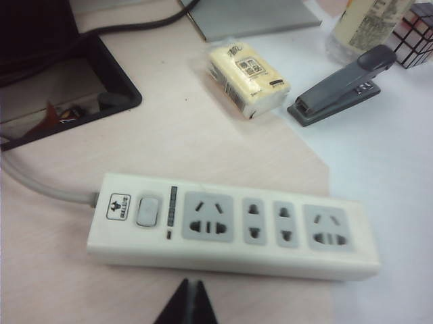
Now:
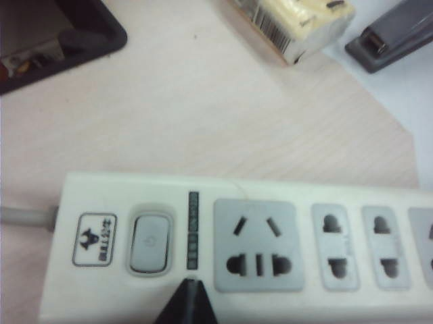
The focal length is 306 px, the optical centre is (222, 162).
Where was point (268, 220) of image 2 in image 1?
[216, 204]
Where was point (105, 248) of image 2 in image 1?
[124, 211]
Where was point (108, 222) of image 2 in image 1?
[126, 198]
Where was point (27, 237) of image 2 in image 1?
[74, 213]
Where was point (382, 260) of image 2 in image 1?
[282, 231]
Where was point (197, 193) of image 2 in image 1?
[176, 187]
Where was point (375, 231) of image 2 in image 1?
[281, 215]
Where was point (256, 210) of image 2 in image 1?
[210, 198]
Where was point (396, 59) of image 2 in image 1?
[322, 117]
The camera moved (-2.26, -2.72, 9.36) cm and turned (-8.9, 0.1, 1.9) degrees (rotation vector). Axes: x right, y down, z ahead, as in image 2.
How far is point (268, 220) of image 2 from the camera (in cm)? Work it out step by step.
In image 1: (216, 204)
Lens distortion: small
Without the rotation = (216, 204) rotated by (8.9, -0.1, -1.9) degrees = (216, 156)
Disparity in y = 156 − 220 = -64 px
Pixels from centre = 156 − 162 = -6 px
Depth = (focal length × move down − pixels from centre × move ahead) / disparity = (306 × (-2.72) − (-6) × 9.36) / (-64) = (-832.32 − (-56.16)) / (-64) = -776.16 / (-64) = 12.1 cm
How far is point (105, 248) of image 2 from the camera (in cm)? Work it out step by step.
In image 1: (124, 211)
Lens distortion: small
Without the rotation = (124, 211) rotated by (8.9, -0.1, -1.9) degrees = (126, 166)
Disparity in y = 166 − 248 = -82 px
Pixels from centre = 166 − 162 = 4 px
Depth = (focal length × move down − pixels from centre × move ahead) / disparity = (306 × (-2.72) − 4 × 9.36) / (-82) = (-832.32 − 37.44) / (-82) = -869.76 / (-82) = 10.6 cm
